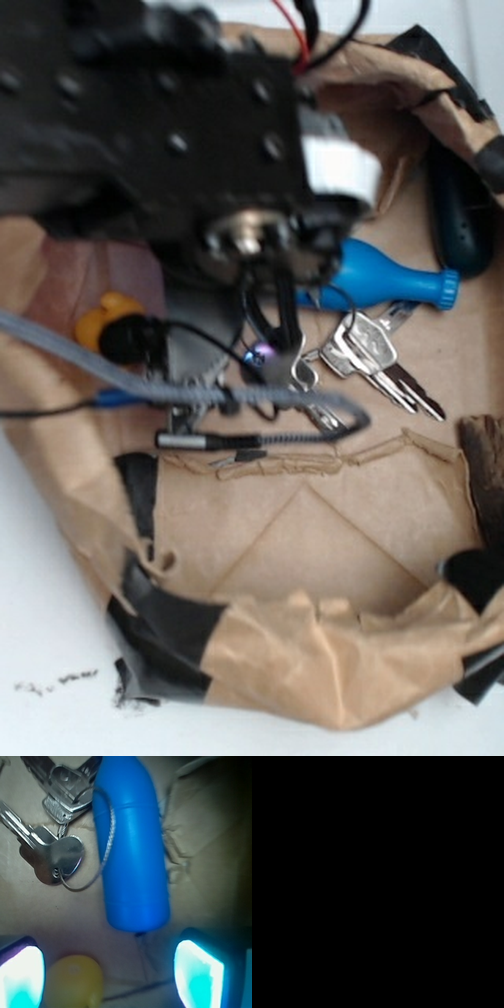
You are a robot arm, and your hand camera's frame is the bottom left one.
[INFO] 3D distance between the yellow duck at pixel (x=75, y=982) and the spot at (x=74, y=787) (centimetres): 11
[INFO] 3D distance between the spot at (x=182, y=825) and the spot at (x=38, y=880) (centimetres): 9
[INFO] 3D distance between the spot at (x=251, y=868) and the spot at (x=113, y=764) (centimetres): 10
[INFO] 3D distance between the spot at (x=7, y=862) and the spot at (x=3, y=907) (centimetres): 3
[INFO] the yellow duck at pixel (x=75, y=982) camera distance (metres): 0.09
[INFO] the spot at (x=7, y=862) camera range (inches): 4
